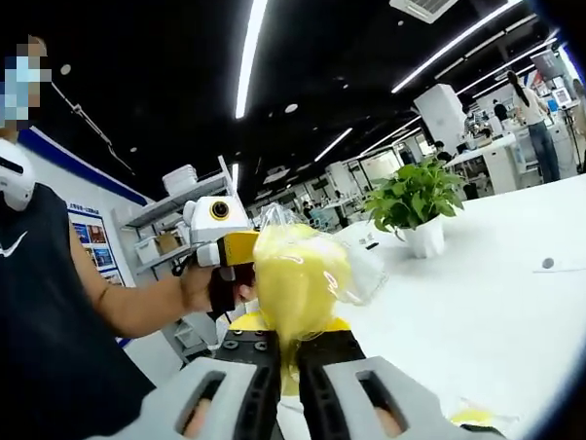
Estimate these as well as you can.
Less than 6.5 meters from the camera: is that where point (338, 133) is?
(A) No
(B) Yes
(B)
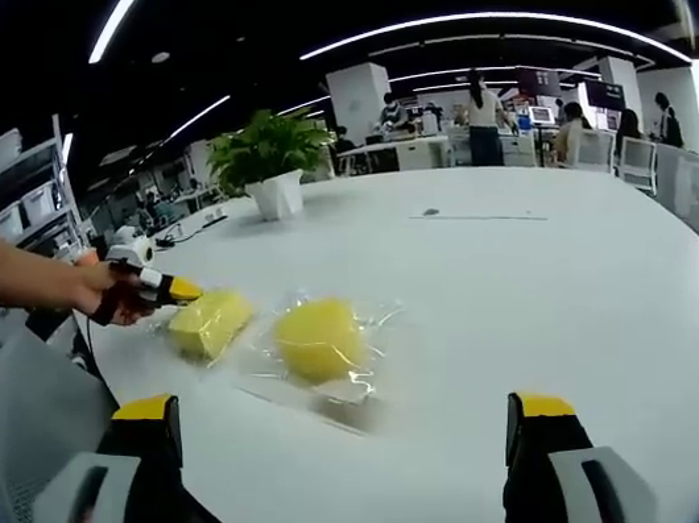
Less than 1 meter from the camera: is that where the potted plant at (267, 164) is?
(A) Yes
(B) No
(A)
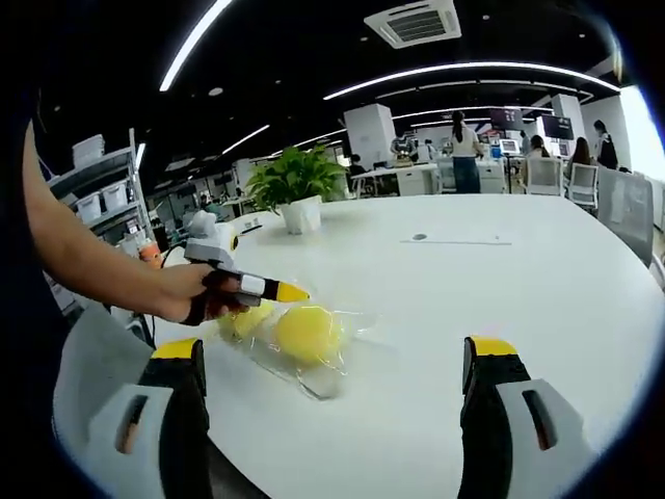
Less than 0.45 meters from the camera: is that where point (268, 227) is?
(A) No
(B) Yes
(A)
